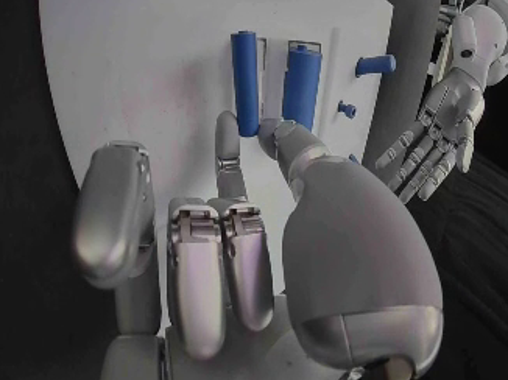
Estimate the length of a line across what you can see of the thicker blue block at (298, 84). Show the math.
True size ≈ 2.6 cm
Endpoints: (283, 83), (317, 87)
Size in the image = √((317 - 283)² + (87 - 83)²) = 34 px
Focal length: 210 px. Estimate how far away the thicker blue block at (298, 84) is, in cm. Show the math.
Depth = focal length × true size / size in the image = 210 × 2.6 / 34 = 16.1 cm
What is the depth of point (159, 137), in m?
0.121
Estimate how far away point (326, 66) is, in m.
0.200
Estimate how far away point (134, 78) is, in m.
0.097
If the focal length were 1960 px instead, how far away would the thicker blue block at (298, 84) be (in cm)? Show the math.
Depth = focal length × true size / size in the image = 1960 × 2.6 / 34 = 149.9 cm
